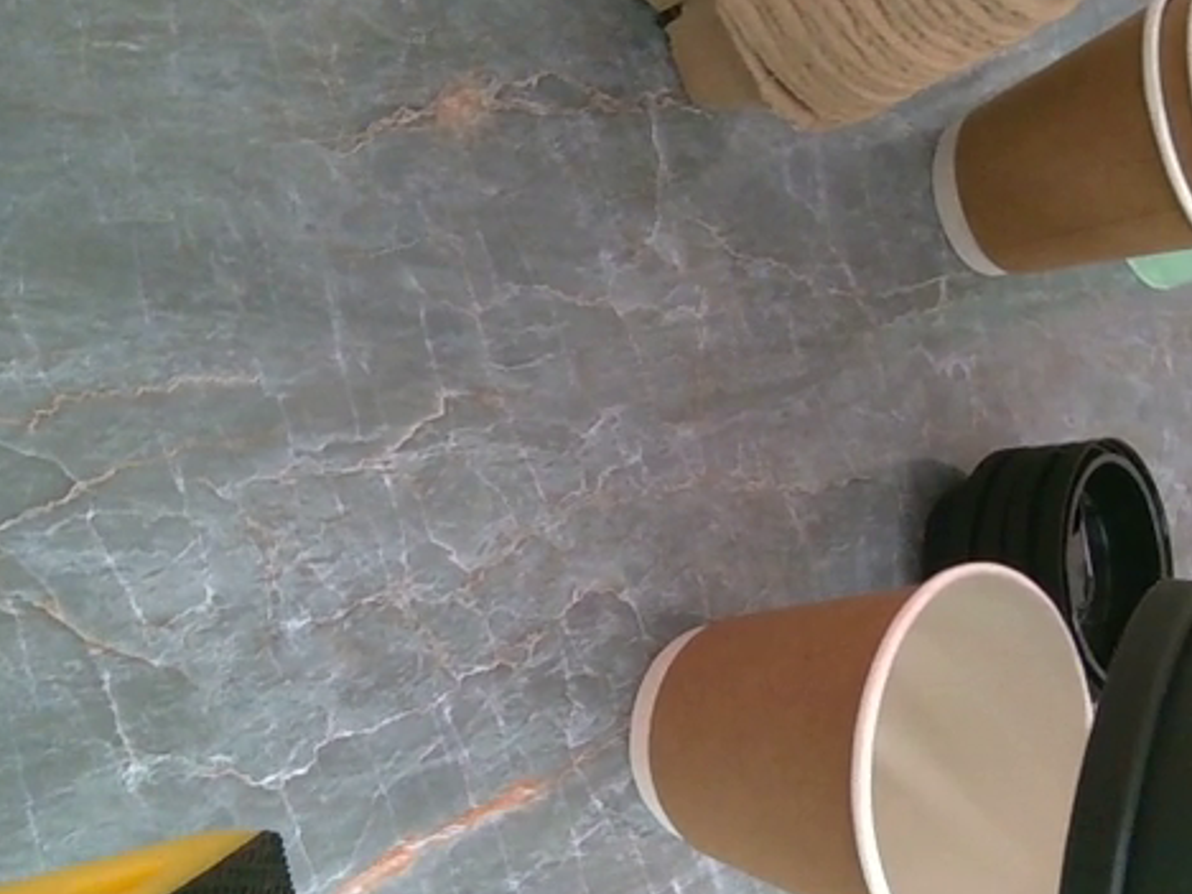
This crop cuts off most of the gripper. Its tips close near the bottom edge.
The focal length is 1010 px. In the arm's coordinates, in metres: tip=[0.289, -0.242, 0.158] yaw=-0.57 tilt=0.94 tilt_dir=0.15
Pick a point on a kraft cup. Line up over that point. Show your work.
Kraft cup: pixel (1152, 141)
Spot straight below the gripper: (228, 753)
Offset right in the picture: about 0.227 m
Offset up in the picture: about 0.170 m
Picture right, in the arm's axes = (cos(yaw), sin(yaw)) = (cos(-0.57), sin(-0.57)) = (0.842, -0.540)
Picture up, in the arm's axes = (-sin(yaw), cos(yaw)) = (0.540, 0.842)
Move = offset right * picture right + offset up * picture up = 0.227 * (0.842, -0.540) + 0.170 * (0.540, 0.842) = (0.283, 0.021) m
New position = tip + move = (0.289, -0.242) + (0.283, 0.021) = (0.572, -0.221) m
Distance to move = sqrt(0.283^2 + 0.021^2) = 0.284 m
Lined up already (within 0.02 m)? 0.284 >= 0.02, so no
